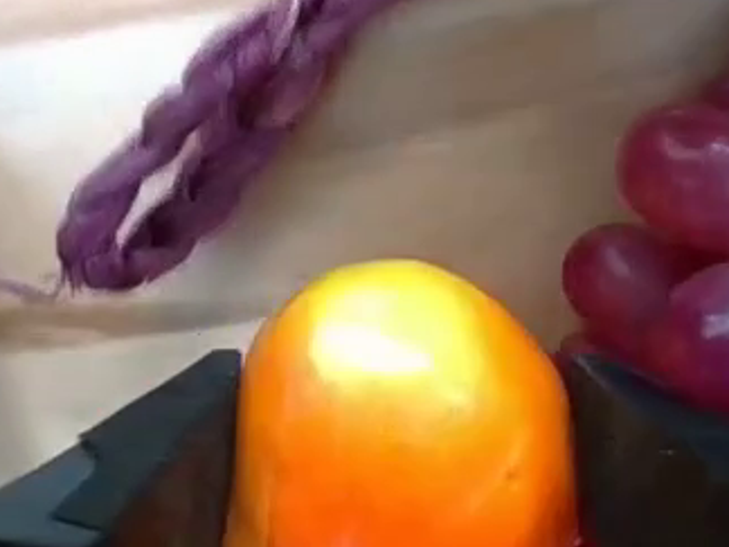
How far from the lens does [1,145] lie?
5.29 inches

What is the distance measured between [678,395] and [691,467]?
0.018 meters

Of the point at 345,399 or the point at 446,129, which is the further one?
the point at 446,129

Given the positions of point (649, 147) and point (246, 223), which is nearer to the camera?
point (649, 147)

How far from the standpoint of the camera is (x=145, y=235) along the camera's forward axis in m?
0.122

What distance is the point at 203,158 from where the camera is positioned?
0.116 meters

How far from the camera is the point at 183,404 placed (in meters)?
0.083

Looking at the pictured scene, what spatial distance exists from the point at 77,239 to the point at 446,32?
0.229 feet

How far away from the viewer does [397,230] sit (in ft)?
0.429

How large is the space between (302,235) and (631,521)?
0.240 feet

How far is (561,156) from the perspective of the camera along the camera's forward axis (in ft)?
0.403

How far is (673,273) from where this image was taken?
0.102 metres

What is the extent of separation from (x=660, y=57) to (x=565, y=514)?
72 millimetres

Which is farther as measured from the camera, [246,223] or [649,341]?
[246,223]

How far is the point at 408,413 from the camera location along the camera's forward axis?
0.285ft

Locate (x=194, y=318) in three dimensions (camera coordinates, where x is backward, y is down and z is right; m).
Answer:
(-0.142, 0.009, -0.033)

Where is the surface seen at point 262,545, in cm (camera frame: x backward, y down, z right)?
(-8.9, 3.3, -1.2)
